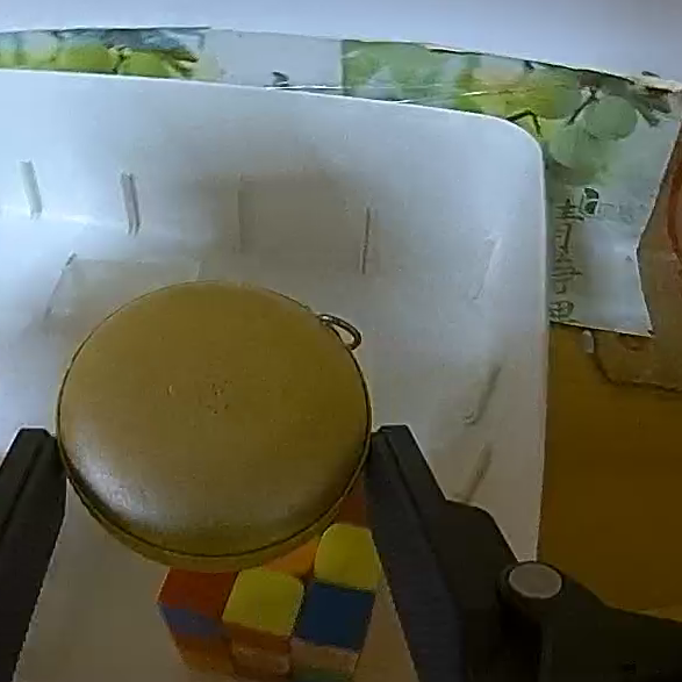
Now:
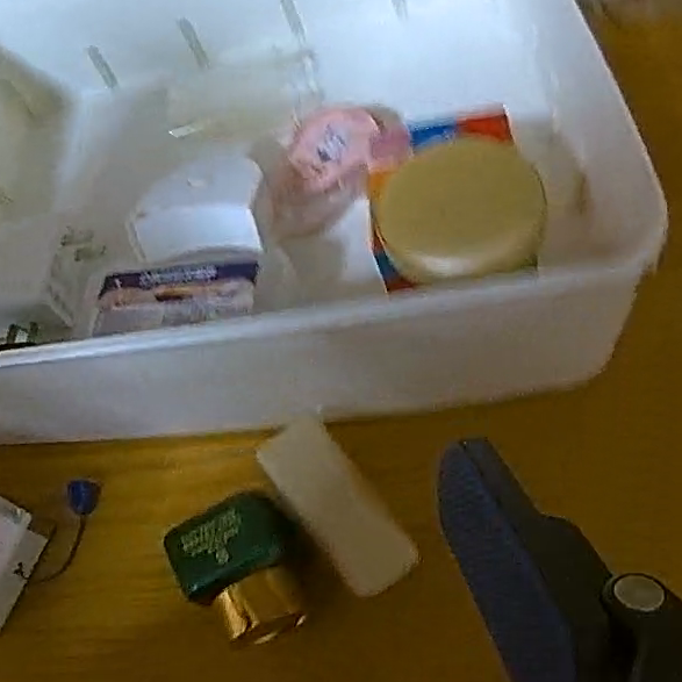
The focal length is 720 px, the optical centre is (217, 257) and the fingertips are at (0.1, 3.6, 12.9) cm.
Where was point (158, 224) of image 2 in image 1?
out of view
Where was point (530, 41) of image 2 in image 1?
[489, 363]
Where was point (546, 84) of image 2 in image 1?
[480, 429]
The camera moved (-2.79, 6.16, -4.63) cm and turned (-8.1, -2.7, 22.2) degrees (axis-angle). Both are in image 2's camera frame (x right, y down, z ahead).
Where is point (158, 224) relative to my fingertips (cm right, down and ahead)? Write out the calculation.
Match in image 1: out of view, so can't triangulate
Estimated depth ≈ 28.6 cm
Right of the camera = (x - centre x) · depth / focal length = (158 - 217) · 28.6 / 720 = -2.3 cm
Down from the camera = (y - centre y) · depth / focal length = (224 - 257) · 28.6 / 720 = -1.3 cm
Offset = (right, down, depth) - fingertips = (-2.3, -1.3, 28.6) - (0.1, 3.6, 12.9) = (-2.4, -4.9, 15.7) cm
Between the fingers? no
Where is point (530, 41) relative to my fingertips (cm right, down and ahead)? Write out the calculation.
Match in image 1: (489, 363)
Lens distortion: too large to triangulate
Estimated depth ≈ 30.1 cm
Right of the camera ≈ 14.6 cm
Down from the camera ≈ -10.1 cm
Offset = (right, down, depth) - fingertips = (14.6, -10.1, 30.1) - (0.1, 3.6, 12.9) = (14.5, -13.7, 17.2) cm
Between the fingers? no
